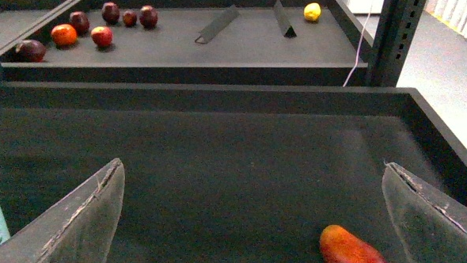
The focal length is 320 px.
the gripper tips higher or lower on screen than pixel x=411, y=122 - lower
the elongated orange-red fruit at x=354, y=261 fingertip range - 0.423 m
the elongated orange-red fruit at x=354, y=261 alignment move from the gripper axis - right by 0.168 m / down by 0.339 m
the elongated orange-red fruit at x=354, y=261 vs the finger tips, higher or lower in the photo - lower
